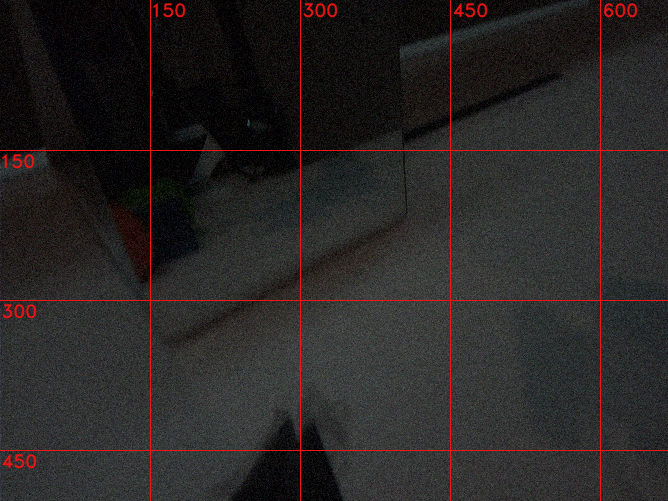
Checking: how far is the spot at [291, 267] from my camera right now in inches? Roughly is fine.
12
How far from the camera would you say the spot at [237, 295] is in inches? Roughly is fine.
12
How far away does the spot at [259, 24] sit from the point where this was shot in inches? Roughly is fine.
10
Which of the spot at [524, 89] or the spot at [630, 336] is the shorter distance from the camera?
spot at [630, 336]
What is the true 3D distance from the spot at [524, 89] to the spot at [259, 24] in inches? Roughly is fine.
15
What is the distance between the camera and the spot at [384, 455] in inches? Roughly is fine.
9
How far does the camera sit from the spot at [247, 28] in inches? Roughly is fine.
10
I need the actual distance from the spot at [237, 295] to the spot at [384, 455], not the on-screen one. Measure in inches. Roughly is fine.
5
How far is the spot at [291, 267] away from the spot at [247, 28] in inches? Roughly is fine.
6
